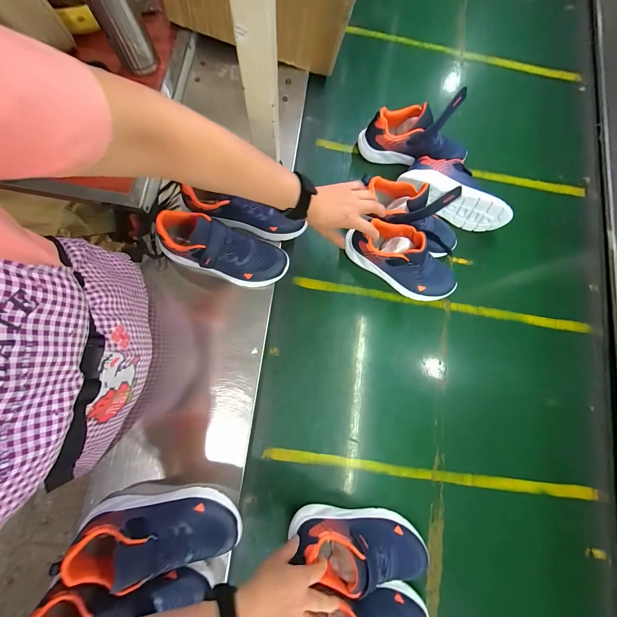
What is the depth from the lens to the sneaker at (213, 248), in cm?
50.7
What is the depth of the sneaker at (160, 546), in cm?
42.8
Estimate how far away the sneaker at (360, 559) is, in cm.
47.4
